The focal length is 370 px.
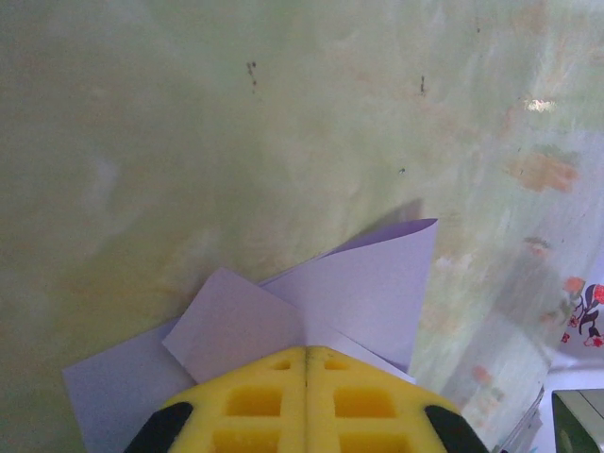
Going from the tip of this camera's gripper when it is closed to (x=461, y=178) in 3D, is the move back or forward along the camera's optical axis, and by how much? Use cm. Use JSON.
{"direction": "forward", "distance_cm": 3.3}

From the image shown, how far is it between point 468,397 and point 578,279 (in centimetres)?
35.2

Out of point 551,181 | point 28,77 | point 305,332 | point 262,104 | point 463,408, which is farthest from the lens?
point 463,408

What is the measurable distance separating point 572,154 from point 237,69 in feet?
0.84

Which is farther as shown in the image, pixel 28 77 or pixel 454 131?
pixel 454 131

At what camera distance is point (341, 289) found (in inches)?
3.64

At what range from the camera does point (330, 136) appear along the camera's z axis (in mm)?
77

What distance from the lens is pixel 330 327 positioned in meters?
0.09

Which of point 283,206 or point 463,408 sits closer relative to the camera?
point 283,206

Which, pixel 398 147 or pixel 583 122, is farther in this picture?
pixel 583 122

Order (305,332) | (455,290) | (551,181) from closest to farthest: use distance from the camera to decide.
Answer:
(305,332), (455,290), (551,181)

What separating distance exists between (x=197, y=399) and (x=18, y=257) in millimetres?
38

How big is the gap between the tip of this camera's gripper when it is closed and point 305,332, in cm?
0.9

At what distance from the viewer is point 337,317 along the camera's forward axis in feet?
0.31

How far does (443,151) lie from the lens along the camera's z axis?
0.11 m

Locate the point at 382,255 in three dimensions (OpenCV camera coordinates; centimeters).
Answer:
(2.2, 0.8, 10.0)

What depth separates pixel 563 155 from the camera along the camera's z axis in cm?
22.1

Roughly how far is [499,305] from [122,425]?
22.1 cm

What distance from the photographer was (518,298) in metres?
0.26

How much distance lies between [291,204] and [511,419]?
1.713ft

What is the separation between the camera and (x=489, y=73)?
4.66 inches

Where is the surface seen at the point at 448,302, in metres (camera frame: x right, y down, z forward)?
(0.063, 0.033, 0.159)

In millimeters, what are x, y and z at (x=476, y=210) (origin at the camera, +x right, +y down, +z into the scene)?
(69, -6, 147)

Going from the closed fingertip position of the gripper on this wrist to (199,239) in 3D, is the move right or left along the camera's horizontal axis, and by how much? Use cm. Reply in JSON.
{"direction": "left", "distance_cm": 1.8}

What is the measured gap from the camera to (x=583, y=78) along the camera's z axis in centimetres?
19.8

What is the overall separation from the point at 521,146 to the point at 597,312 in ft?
2.02

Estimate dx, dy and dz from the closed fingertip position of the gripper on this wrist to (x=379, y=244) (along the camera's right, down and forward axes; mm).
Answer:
(20, -25, 3)
